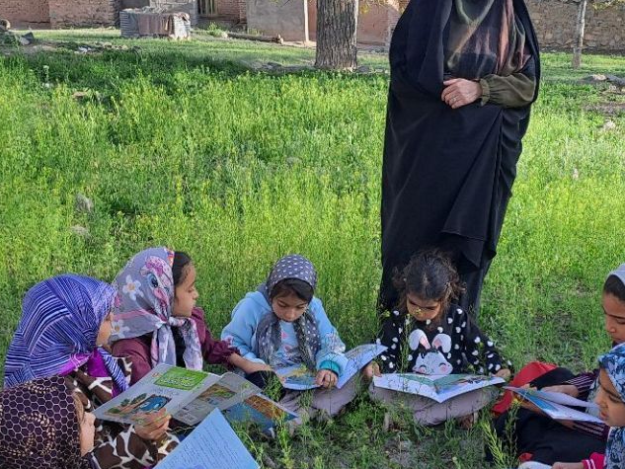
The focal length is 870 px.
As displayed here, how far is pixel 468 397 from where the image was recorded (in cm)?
375

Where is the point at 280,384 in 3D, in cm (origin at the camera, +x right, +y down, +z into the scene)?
(-14, 66, 385)

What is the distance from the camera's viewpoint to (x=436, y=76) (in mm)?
4066

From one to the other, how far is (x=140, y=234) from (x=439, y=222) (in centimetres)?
237

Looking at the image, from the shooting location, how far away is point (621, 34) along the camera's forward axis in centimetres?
2451

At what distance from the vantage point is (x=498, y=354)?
403 centimetres

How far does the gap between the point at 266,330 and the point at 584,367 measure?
1.60 meters

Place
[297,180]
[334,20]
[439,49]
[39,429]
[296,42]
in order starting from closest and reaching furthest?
[39,429], [439,49], [297,180], [334,20], [296,42]

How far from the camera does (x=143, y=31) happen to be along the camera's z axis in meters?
23.4

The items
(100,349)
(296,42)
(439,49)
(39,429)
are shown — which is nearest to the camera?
(39,429)

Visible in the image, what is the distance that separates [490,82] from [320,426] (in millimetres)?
1792

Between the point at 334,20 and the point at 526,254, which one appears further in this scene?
the point at 334,20

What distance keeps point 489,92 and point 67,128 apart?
4848mm

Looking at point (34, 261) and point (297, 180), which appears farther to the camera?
point (297, 180)

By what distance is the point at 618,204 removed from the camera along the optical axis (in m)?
5.92

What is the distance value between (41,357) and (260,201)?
3.12 metres

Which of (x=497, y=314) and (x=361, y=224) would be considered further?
(x=361, y=224)

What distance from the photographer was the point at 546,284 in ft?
16.8

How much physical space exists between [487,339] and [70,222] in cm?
307

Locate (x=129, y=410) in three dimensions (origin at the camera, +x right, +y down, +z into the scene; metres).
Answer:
(-0.63, 0.62, 3.12)

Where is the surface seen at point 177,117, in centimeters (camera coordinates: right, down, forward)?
(-124, -108, 858)

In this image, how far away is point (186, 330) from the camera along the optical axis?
3857 mm

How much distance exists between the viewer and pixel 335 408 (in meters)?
3.84
